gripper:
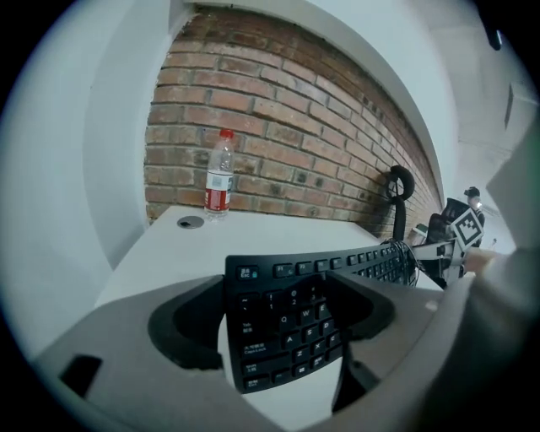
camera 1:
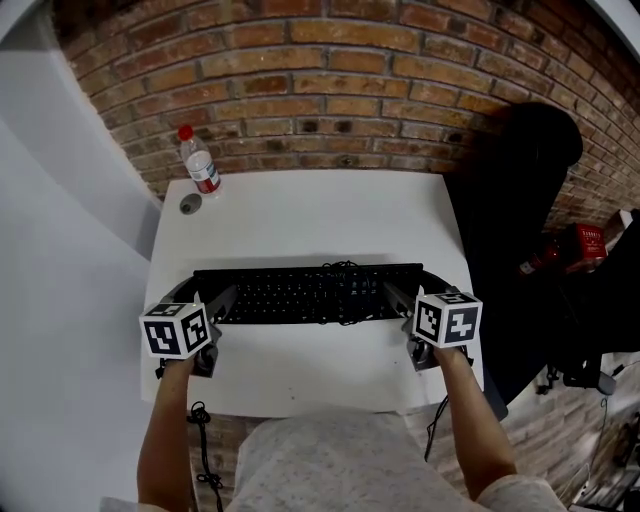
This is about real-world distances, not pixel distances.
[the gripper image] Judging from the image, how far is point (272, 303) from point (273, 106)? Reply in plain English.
Roughly 446 millimetres in a straight line.

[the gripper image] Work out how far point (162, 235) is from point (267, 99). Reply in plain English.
Roughly 443 millimetres in a straight line.

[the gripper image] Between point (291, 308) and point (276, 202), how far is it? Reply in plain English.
About 364 millimetres apart.

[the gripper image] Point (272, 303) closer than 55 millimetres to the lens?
no

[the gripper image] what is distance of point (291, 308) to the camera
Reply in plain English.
Roughly 96 millimetres.

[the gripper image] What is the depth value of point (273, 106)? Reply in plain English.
I'd estimate 309 millimetres.

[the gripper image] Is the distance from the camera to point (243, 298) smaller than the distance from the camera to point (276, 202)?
yes

